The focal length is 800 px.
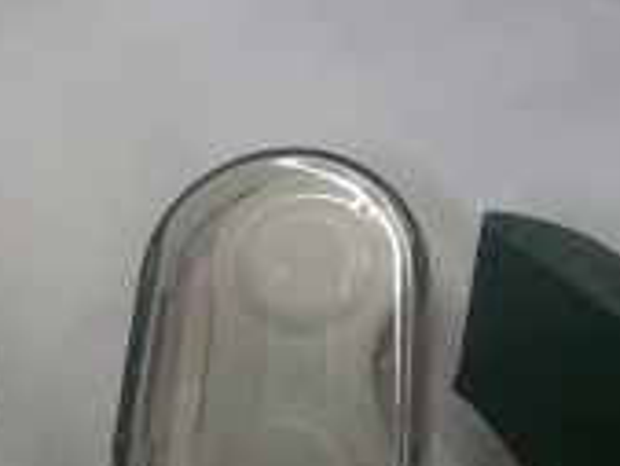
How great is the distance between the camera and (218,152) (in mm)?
141

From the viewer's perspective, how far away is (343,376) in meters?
0.104

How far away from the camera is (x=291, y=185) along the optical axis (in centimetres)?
11.6

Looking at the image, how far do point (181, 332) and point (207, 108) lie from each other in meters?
0.050

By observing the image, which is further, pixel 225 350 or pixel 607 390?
pixel 225 350

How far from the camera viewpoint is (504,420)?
0.314 feet

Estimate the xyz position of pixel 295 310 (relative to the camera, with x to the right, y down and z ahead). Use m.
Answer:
(-0.002, 0.010, 0.109)

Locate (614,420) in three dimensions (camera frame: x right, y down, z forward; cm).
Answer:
(2.7, 1.7, 7.8)

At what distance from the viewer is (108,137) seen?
14.6cm

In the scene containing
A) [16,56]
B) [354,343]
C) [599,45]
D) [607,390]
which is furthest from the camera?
[16,56]

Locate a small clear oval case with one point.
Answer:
[269, 379]

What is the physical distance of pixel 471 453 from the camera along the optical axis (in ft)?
0.377

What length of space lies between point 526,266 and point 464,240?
0.039 m

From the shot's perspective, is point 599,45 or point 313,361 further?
point 599,45

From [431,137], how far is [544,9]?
0.094 ft

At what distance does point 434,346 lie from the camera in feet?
0.396

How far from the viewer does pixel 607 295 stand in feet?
0.263

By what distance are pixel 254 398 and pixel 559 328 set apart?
3.9 cm
